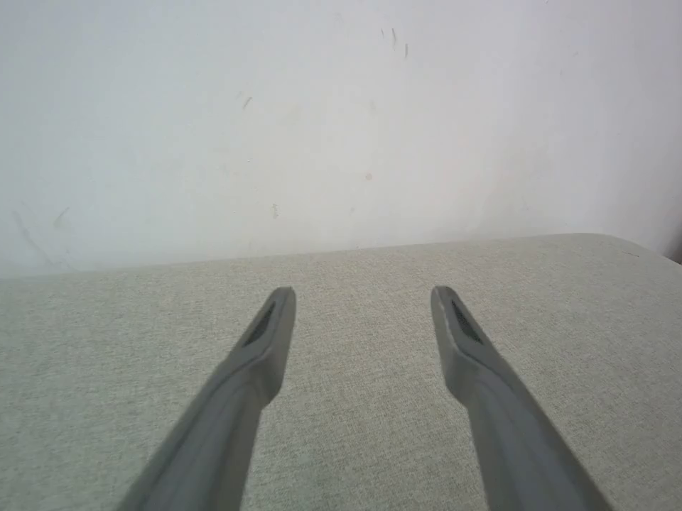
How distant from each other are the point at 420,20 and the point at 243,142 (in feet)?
0.813

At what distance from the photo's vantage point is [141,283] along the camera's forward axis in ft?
0.980

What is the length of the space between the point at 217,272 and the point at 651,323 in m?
0.400

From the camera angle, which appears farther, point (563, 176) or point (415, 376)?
point (563, 176)

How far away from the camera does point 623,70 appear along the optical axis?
50.1cm

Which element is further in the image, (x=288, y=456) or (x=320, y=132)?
(x=320, y=132)

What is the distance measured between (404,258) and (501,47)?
0.316 meters

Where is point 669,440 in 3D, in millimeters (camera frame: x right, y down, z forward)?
(196, 112, 187)

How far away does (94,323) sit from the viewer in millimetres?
245

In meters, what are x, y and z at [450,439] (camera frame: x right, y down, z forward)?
(0.056, 0.096, 0.179)

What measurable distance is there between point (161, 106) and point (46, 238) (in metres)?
0.198

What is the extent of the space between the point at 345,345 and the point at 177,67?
31.9cm

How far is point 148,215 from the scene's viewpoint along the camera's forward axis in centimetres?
42.4

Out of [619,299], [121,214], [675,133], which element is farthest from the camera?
[675,133]

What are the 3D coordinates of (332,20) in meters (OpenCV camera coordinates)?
(-0.010, -0.250, 0.366)

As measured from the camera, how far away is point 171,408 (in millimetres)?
187

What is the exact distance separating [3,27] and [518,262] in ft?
1.759

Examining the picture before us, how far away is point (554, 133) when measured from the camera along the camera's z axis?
0.527 meters

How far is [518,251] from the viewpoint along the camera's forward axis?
0.413m

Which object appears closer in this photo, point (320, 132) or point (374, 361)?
point (374, 361)

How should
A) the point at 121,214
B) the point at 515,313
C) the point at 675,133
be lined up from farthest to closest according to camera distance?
the point at 675,133, the point at 121,214, the point at 515,313

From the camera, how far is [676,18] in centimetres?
47.5

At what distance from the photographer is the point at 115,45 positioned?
0.331 meters
